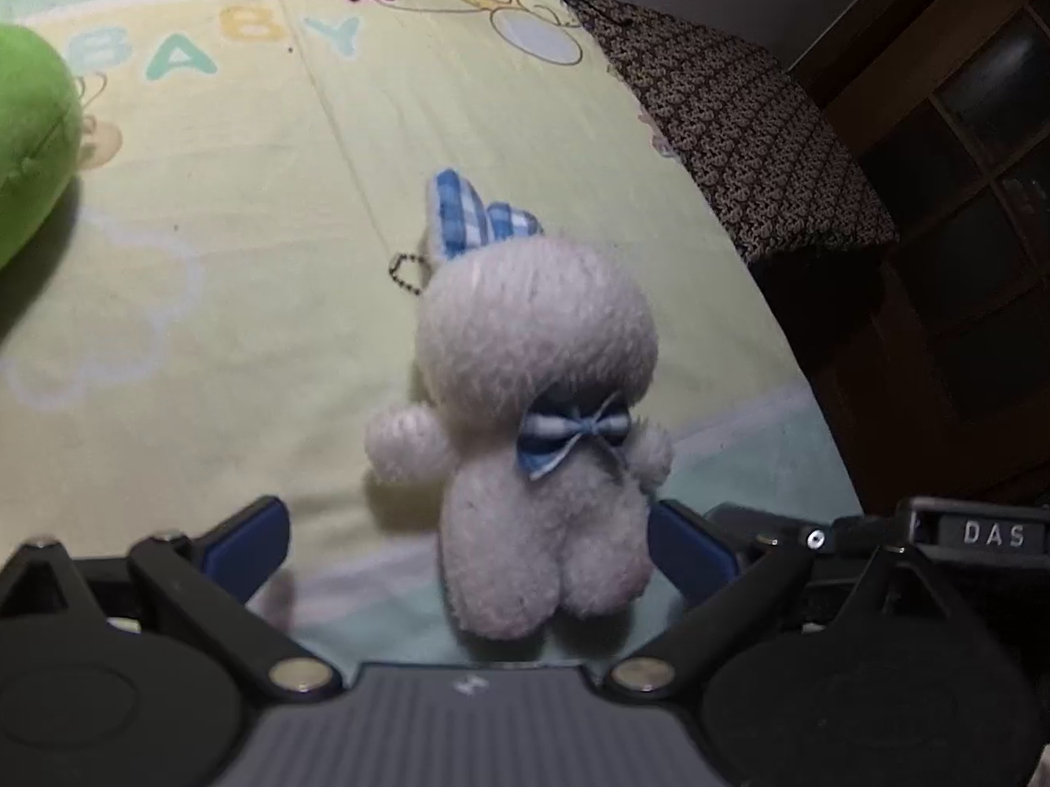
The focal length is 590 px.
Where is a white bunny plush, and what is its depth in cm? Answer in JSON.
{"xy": [537, 338], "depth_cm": 14.7}
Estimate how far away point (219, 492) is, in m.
0.16
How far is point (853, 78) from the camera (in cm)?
98.6
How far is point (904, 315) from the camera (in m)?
1.04
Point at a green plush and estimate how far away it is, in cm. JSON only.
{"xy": [13, 132], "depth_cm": 12.2}
